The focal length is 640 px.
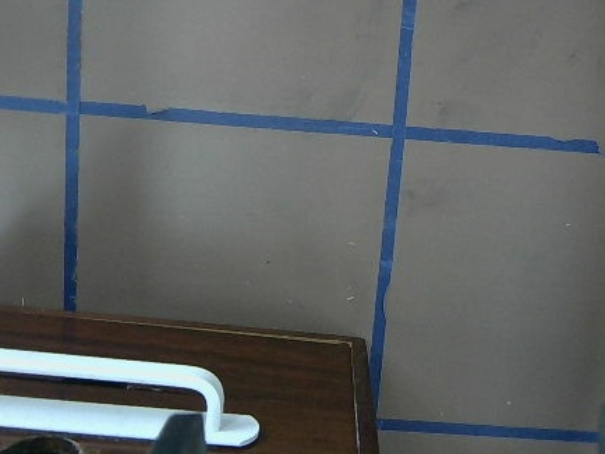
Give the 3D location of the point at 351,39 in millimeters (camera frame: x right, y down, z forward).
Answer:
(37, -139, 470)

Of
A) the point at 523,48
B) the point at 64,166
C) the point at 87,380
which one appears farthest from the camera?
the point at 64,166

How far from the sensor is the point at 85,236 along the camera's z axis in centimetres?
51.7

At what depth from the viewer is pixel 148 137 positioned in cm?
49.6

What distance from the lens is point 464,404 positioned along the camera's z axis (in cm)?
53.0

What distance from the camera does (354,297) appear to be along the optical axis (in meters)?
0.52

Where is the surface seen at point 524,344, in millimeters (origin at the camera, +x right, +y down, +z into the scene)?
(179, 95, 516)

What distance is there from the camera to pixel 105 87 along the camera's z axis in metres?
0.49

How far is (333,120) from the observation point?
19.07 inches

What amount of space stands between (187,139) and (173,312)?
0.14 m

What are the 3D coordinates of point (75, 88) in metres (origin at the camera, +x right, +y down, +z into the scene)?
(-0.169, -0.104, 0.491)

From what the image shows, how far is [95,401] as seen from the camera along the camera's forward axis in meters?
0.40

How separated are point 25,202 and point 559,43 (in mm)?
424

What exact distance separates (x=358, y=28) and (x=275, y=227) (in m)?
0.17

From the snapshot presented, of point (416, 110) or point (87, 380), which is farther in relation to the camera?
point (416, 110)

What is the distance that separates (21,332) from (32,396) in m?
0.09

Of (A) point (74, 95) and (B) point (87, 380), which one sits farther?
(A) point (74, 95)

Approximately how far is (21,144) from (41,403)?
21.6cm

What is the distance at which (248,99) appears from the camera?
48.5cm

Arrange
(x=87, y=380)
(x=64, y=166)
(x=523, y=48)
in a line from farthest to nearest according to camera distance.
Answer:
(x=64, y=166)
(x=523, y=48)
(x=87, y=380)

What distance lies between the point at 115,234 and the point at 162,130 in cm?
9.1

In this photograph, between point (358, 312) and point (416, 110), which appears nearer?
point (416, 110)

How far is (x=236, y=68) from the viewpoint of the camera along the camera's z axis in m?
0.48
